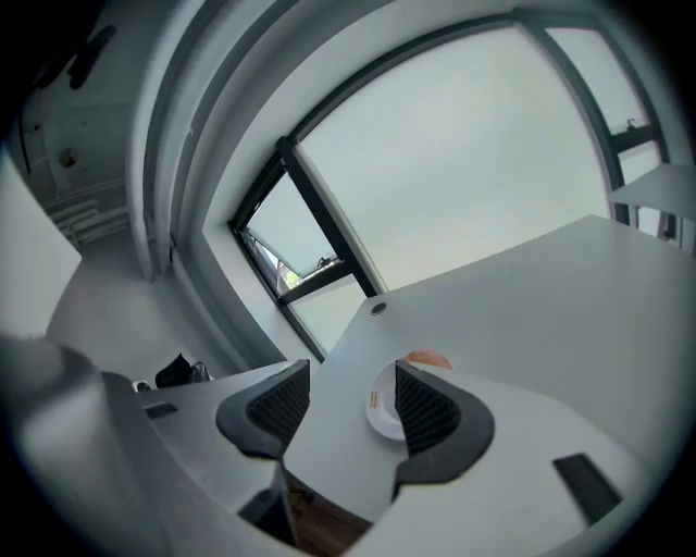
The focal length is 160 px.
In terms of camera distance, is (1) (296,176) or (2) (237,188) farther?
(2) (237,188)

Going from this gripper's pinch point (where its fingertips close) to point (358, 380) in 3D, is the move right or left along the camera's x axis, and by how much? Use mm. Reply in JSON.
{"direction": "right", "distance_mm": 25}

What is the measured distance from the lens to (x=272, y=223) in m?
1.26

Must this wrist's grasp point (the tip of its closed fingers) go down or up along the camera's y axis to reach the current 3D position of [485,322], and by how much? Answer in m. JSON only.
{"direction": "down", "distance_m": 0.035}

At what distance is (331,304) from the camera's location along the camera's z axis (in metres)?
1.27

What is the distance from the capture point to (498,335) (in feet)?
0.70

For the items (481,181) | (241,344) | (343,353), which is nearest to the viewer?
(343,353)

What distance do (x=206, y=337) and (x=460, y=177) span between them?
2.60 metres

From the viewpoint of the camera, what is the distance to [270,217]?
47.98 inches

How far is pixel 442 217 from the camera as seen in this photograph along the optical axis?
74.3 centimetres

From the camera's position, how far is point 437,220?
0.76 meters

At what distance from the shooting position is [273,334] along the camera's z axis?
129.9 cm

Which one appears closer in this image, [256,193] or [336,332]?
[256,193]

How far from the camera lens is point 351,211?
925 millimetres

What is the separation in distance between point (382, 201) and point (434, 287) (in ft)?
1.88

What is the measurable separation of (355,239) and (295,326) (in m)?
1.01

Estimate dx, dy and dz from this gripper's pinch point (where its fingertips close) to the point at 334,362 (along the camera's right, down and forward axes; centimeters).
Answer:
(-3.5, 18.2, 31.0)

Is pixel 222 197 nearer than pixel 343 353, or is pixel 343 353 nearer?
pixel 343 353

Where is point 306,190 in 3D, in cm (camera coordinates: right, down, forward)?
(-25.4, -49.8, 87.8)

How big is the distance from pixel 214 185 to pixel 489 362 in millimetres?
1445

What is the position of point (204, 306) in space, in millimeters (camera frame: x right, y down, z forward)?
(-1506, 310, 1375)

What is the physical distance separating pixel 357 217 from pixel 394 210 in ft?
0.71

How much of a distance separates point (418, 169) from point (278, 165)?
0.84 metres

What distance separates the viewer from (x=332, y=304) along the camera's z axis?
1.27 m

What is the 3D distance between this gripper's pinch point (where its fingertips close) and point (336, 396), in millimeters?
280

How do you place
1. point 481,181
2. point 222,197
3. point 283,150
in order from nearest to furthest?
point 481,181
point 283,150
point 222,197

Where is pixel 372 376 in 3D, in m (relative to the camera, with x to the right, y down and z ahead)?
(0.046, 0.206, 0.306)
